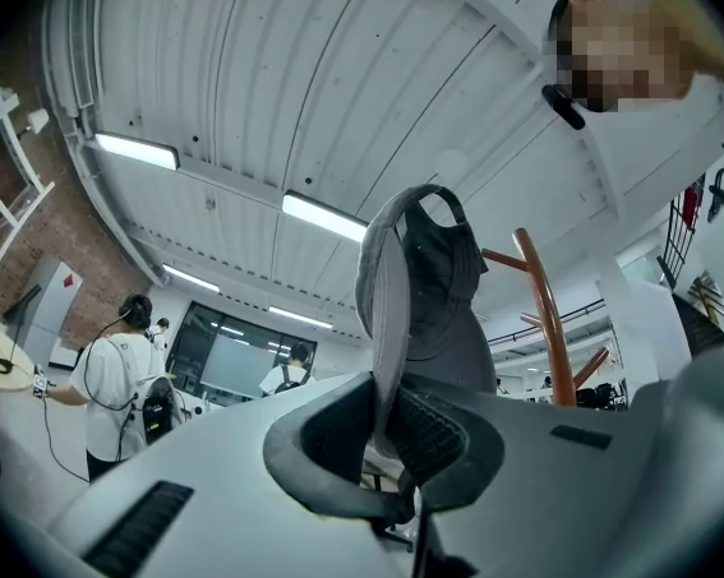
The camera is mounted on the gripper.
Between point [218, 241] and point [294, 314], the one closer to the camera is point [218, 241].
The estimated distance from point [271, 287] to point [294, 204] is eight feet.
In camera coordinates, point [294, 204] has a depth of four feet.
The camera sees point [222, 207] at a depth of six feet.
